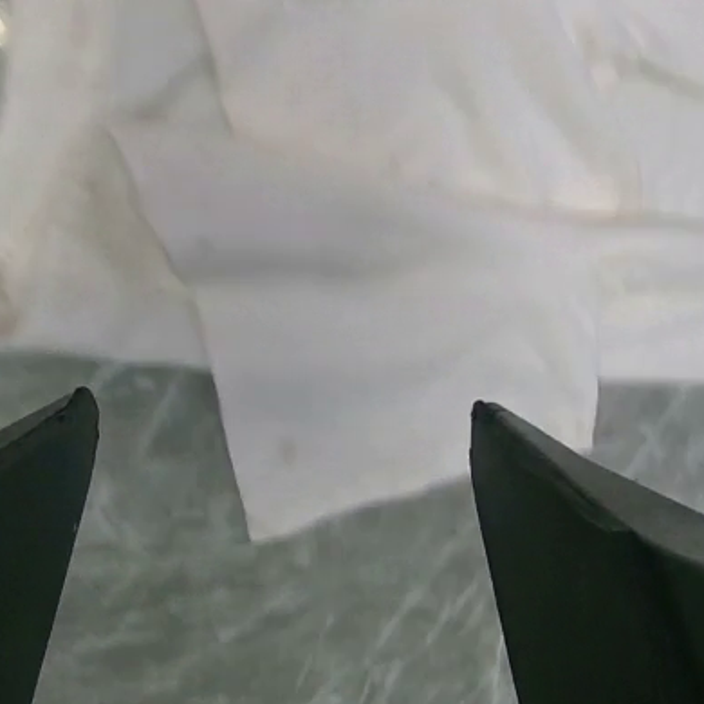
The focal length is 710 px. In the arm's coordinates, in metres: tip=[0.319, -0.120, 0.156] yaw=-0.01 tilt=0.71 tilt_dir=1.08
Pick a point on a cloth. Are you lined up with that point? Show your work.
Cloth: at (387, 157)
Where the gripper would land if it went straight down: (163, 284)
Gap right in the image ≈ 0.092 m
Gap up in the image ≈ 0.049 m
Image right, in the arm's axes = (cos(yaw), sin(yaw)) = (cos(-0.01), sin(-0.01)) = (1.000, -0.010)
Image up, in the arm's axes = (-sin(yaw), cos(yaw)) = (0.010, 1.000)
Move = gap right × image right + gap up × image up = 0.092 × (1.000, -0.010) + 0.049 × (0.010, 1.000) = (0.092, 0.048) m
Target = tip + move = (0.319, -0.120) + (0.092, 0.048) = (0.411, -0.072) m
Length of the move = √(0.092² + 0.048²) = 0.104 m
Lined up (within 0.02 m)? 0.104 ≥ 0.02, so no
